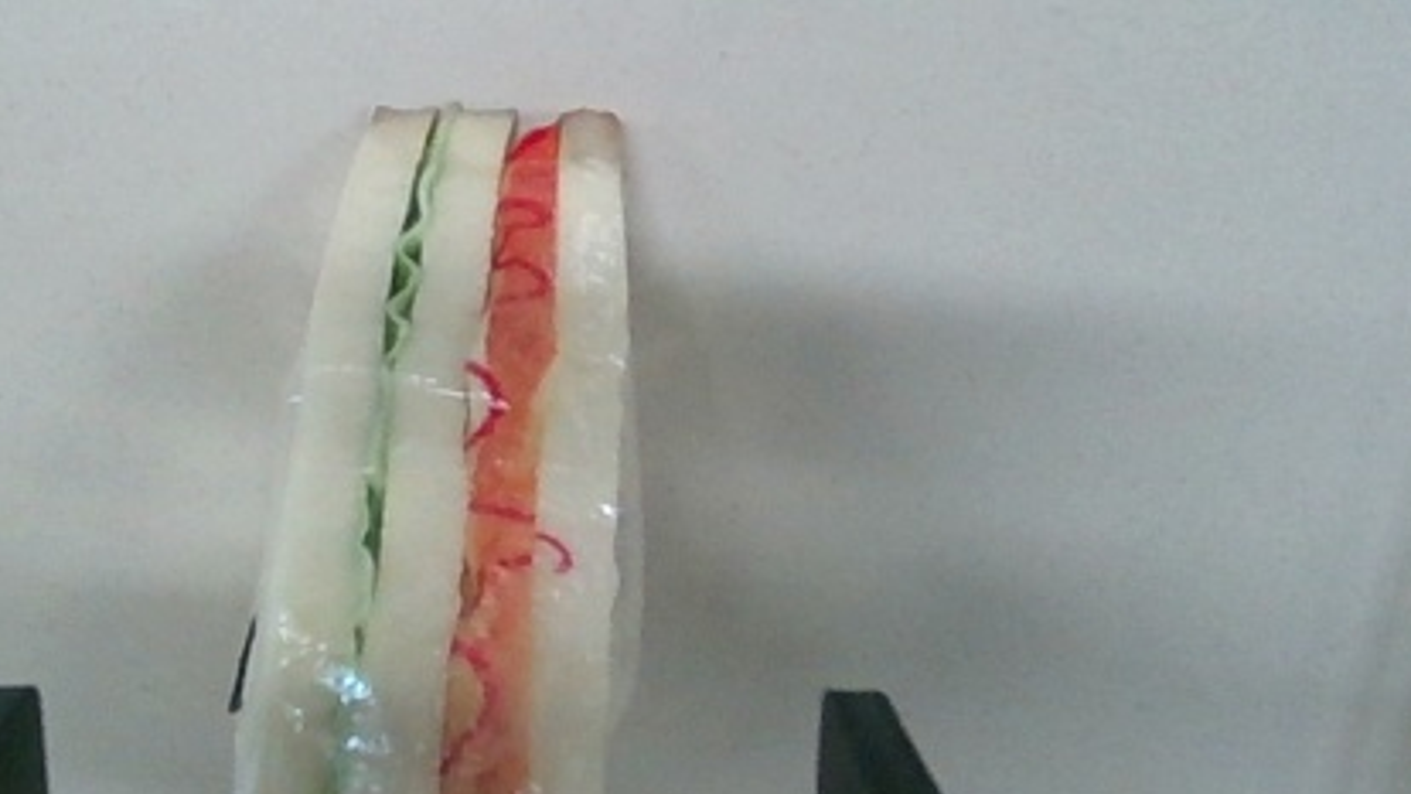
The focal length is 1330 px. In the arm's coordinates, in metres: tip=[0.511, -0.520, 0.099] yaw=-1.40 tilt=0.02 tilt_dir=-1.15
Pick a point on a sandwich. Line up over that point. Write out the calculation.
Sandwich: pixel (502, 441)
Spot straight below the gripper: (448, 654)
Error right in the picture ≈ 0.008 m
Error up in the picture ≈ 0.022 m
Picture right, in the arm's axes = (cos(yaw), sin(yaw)) = (cos(-1.40), sin(-1.40)) = (0.170, -0.985)
Picture up, in the arm's axes = (-sin(yaw), cos(yaw)) = (0.985, 0.170)
Move = error right × picture right + error up × picture up = 0.008 × (0.170, -0.985) + 0.022 × (0.985, 0.170) = (0.023, -0.004) m
Goal = tip + move = (0.511, -0.520) + (0.023, -0.004) = (0.534, -0.524) m
Length of the move = √(0.023² + (-0.004)²) = 0.023 m
Lined up before the move (within 0.02 m)? 0.023 ≥ 0.02, so no
